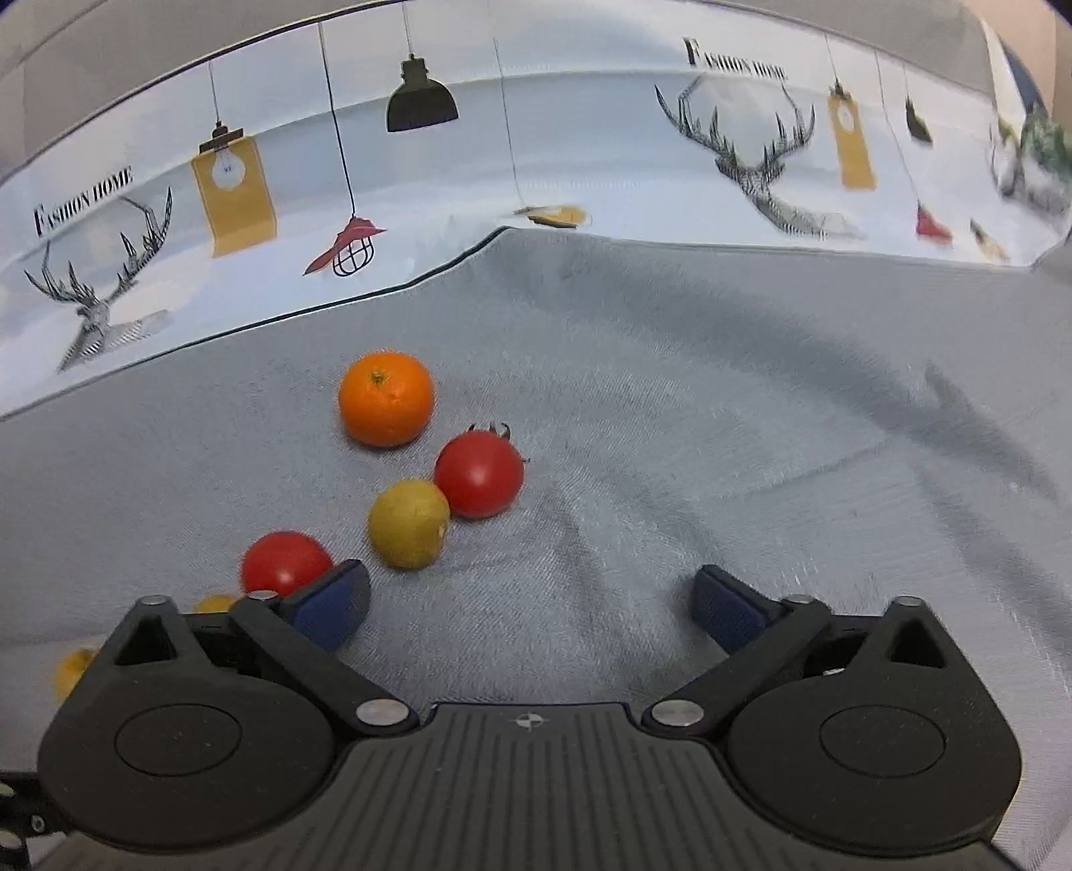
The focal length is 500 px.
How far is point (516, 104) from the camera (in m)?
0.33
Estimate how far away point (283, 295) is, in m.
0.29
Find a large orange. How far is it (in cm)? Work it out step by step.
Pixel: (385, 394)
Endpoints: (386, 350), (386, 447)
Size in the image = 447 - 350 = 97 px
Physical size ≈ 3.7 cm
Distance = focal length × physical size / size in the image = 500 × 3.7 / 97 = 19.1 cm
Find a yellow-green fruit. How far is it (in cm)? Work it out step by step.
Pixel: (411, 512)
Endpoints: (397, 567), (417, 479)
Size in the image = √((417 - 397)² + (567 - 479)²) = 90 px
Physical size ≈ 2.8 cm
Distance = focal length × physical size / size in the image = 500 × 2.8 / 90 = 15.6 cm
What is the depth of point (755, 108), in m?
0.36
